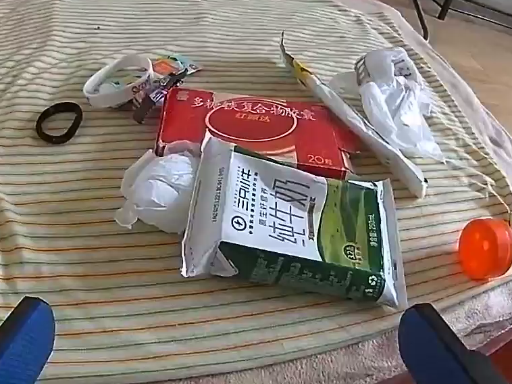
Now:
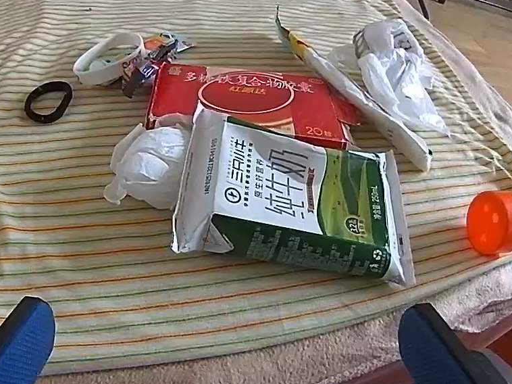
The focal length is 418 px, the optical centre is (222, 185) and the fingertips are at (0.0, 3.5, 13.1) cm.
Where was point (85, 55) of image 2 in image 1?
[95, 77]
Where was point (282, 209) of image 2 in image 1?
[284, 236]
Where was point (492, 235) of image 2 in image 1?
[482, 261]
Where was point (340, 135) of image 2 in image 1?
[340, 163]
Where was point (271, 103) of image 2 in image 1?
[275, 130]
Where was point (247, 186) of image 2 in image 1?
[252, 215]
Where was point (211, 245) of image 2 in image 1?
[218, 269]
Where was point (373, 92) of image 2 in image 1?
[373, 120]
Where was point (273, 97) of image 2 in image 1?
[276, 125]
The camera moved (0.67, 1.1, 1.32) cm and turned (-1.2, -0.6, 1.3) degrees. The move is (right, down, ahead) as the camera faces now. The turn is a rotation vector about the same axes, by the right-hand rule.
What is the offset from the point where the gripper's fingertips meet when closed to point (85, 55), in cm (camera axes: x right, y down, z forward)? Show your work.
Match in image 1: (95, 77)
Lens distortion: too large to triangulate
Depth by eye ≈ 32.4 cm
Right of the camera ≈ -11.4 cm
Down from the camera ≈ -10.9 cm
Offset = (right, down, depth) - fingertips = (-11.4, -10.9, 32.4) - (0.0, 3.5, 13.1) = (-11.4, -14.4, 19.3) cm
Between the fingers? no
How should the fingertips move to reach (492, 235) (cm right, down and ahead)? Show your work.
Match in image 1: (482, 261)
Lens distortion: too large to triangulate
Depth by eye ≈ 24.7 cm
Right of the camera ≈ 18.9 cm
Down from the camera ≈ 3.5 cm
Offset = (right, down, depth) - fingertips = (18.9, 3.5, 24.7) - (0.0, 3.5, 13.1) = (18.9, 0.0, 11.6) cm
Between the fingers? no
